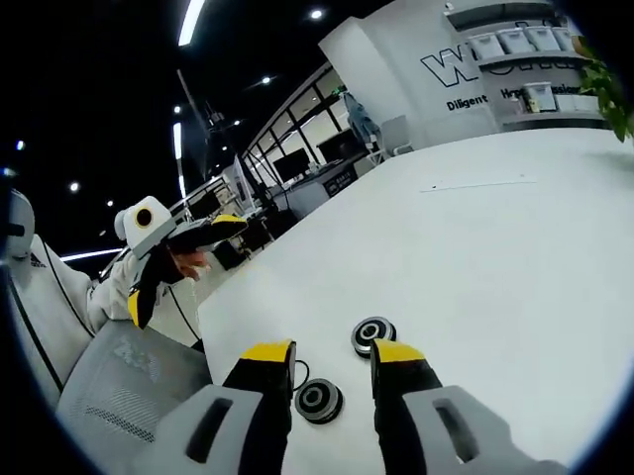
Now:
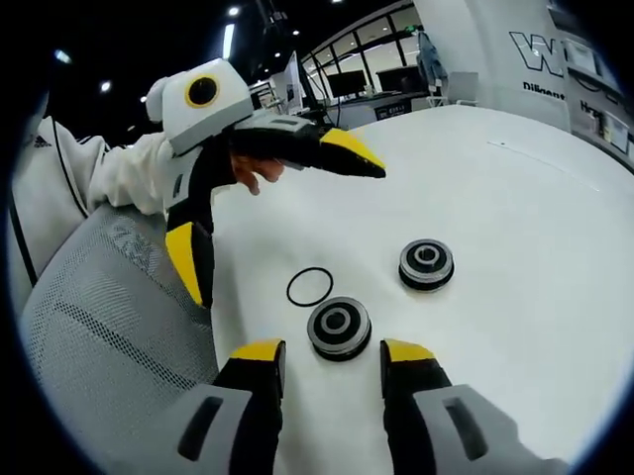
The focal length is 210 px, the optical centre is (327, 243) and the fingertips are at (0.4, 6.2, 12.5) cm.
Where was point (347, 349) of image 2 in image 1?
[325, 414]
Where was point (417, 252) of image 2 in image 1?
[362, 332]
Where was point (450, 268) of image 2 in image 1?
[391, 334]
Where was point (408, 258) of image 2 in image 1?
[357, 338]
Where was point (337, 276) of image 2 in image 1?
[310, 364]
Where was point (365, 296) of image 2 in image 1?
[331, 374]
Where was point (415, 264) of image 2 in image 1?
[362, 341]
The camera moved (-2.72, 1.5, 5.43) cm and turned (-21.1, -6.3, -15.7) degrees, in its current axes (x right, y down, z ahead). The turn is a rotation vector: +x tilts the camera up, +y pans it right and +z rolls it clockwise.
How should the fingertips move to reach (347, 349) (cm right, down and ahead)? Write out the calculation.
Match in image 1: (325, 414)
Lens distortion: too large to triangulate
Estimated depth ≈ 11.4 cm
Right of the camera ≈ 1.2 cm
Down from the camera ≈ 6.4 cm
From the fingertips = (right, down, depth) - fingertips = (1.2, 6.4, 11.4) - (0.4, 6.2, 12.5) = (0.8, 0.2, -1.1) cm
Between the fingers? yes
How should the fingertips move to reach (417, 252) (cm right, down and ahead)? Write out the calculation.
Match in image 1: (362, 332)
Lens distortion: too large to triangulate
Estimated depth ≈ 14.6 cm
Right of the camera ≈ 6.7 cm
Down from the camera ≈ 0.7 cm
From the fingertips = (right, down, depth) - fingertips = (6.7, 0.7, 14.6) - (0.4, 6.2, 12.5) = (6.3, -5.5, 2.1) cm
Between the fingers? no
